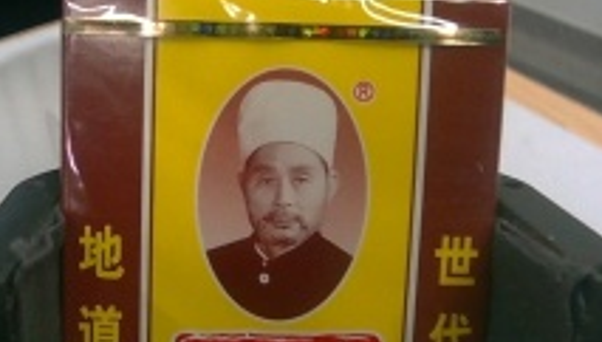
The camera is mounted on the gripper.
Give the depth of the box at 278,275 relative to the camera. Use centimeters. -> 8.0
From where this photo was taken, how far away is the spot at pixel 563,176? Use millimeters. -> 372
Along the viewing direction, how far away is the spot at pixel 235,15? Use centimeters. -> 7.6
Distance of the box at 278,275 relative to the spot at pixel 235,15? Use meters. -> 0.034
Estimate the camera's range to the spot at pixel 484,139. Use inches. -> 3.3
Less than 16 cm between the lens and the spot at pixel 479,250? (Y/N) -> Y
